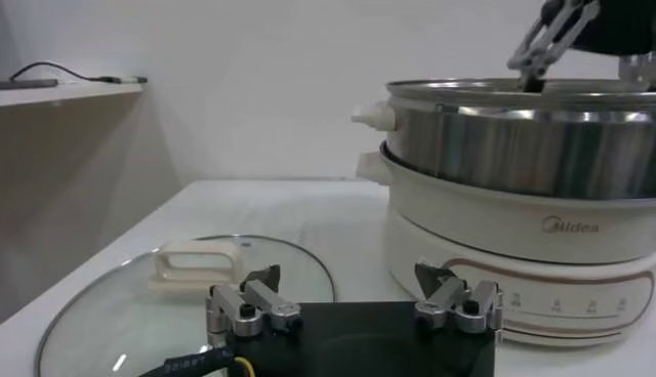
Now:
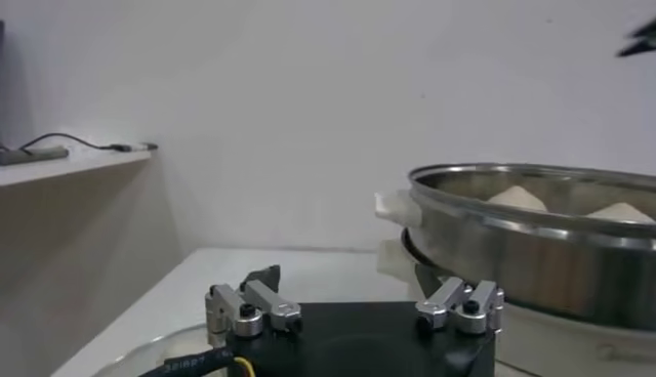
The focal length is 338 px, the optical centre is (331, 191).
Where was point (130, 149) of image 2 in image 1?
[120, 81]
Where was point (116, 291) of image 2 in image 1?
[120, 226]
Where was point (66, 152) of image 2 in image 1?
[55, 82]
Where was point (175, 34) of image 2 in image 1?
out of view
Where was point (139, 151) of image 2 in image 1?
[129, 83]
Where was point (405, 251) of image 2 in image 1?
[383, 158]
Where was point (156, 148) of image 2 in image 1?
[146, 81]
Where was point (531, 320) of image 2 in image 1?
[497, 203]
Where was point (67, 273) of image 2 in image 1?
[72, 209]
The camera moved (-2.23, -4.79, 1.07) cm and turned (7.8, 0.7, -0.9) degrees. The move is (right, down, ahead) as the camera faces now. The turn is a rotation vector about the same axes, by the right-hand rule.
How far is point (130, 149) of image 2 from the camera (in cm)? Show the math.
In image 1: (120, 81)
Lens distortion: small
Corrected for the turn = (120, 81) rotated by (-7.8, -0.7, 0.9) degrees = (123, 126)
Disparity in y = 126 - 149 = -23 px
Pixels from centre = 126 - 191 = -65 px
Depth = (focal length * move down - pixels from centre * move ahead) / disparity = (338 * (-4.79) - (-65) * 1.07) / (-23) = (-1619.02 - (-69.55)) / (-23) = -1549.47 / (-23) = 67.4 cm
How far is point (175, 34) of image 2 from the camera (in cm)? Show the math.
In image 1: out of view, so can't triangulate
Estimated depth ≈ 65.8 cm
